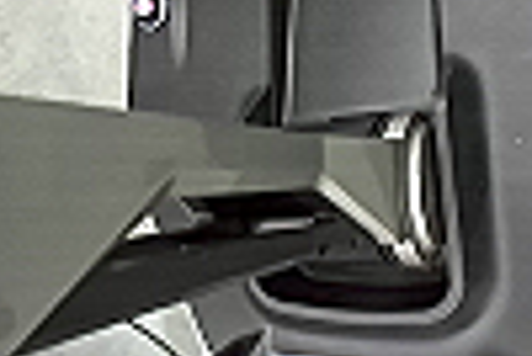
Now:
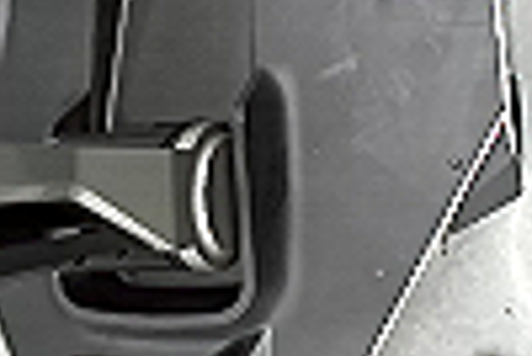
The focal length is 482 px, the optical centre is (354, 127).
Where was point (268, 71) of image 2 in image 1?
[463, 56]
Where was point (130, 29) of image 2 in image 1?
[300, 25]
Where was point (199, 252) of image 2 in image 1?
[413, 246]
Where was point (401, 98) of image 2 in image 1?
out of view
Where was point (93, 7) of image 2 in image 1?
[267, 5]
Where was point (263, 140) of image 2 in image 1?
[463, 130]
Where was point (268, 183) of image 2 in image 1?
[470, 175]
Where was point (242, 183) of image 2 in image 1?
[448, 175]
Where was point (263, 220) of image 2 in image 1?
[468, 215]
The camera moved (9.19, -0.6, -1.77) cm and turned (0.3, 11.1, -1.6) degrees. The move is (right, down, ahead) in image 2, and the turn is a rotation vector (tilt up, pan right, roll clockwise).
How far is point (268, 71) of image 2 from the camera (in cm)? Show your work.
Match in image 1: (463, 56)
Lens distortion: small
With the camera's turn undone = (463, 56) rotated by (-0.3, -11.1, 1.6) degrees = (370, 62)
Disparity in x = 370 - 268 = 102 px
Pixels from centre = 370 - 354 = 16 px
Depth = (focal length * move right - pixels from centre * move ahead) / disparity = (482 * 9.19 - 16 * (-1.77)) / 102 = (4429.58 - (-28.32)) / 102 = 4457.9 / 102 = 43.7 cm
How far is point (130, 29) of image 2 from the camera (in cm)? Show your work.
Match in image 1: (300, 25)
Lens distortion: small
With the camera's turn undone = (300, 25) rotated by (-0.3, -11.1, 1.6) degrees = (205, 21)
Disparity in x = 205 - 130 = 75 px
Pixels from centre = 205 - 354 = -149 px
Depth = (focal length * move right - pixels from centre * move ahead) / disparity = (482 * 9.19 - (-149) * (-1.77)) / 75 = (4429.58 - 263.73) / 75 = 4165.85 / 75 = 55.5 cm
